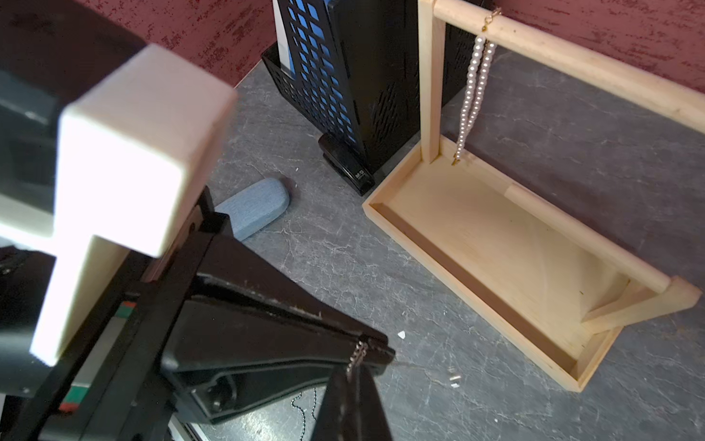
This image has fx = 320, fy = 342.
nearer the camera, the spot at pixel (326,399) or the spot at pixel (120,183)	spot at pixel (120,183)
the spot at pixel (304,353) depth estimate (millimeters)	117
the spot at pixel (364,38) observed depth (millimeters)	301
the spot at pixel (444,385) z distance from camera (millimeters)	385
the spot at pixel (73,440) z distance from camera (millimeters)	84
